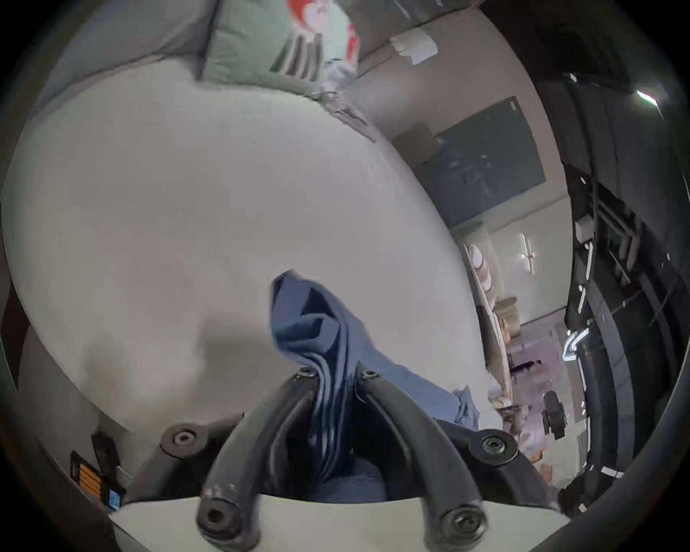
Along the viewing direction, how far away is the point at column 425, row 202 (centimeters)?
It's 106.7 centimeters away.
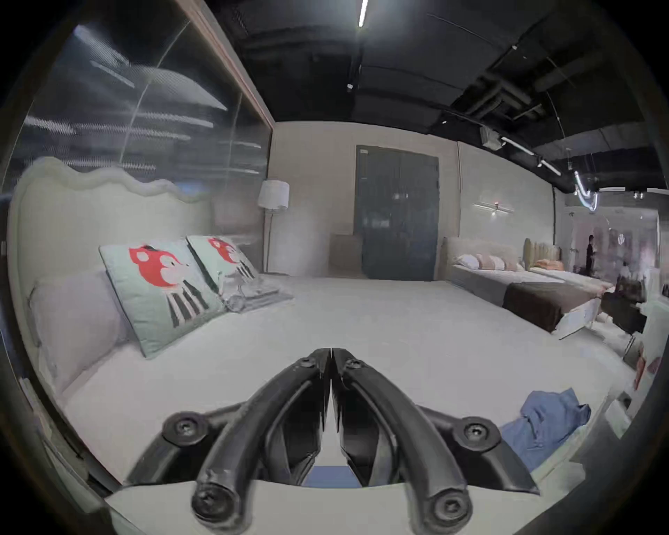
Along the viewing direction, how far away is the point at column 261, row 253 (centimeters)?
It's 279.8 centimeters away.
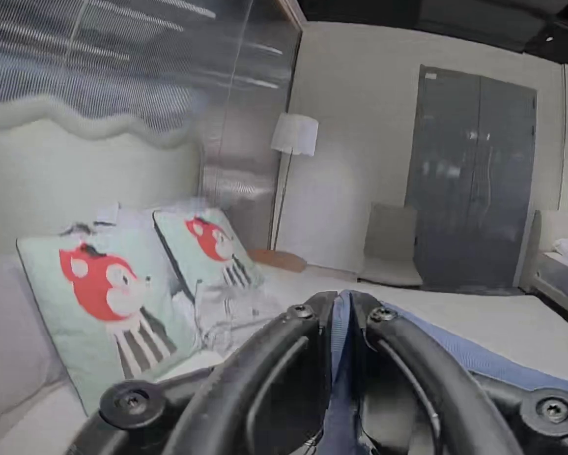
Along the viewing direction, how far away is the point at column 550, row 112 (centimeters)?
It's 190.2 centimeters away.
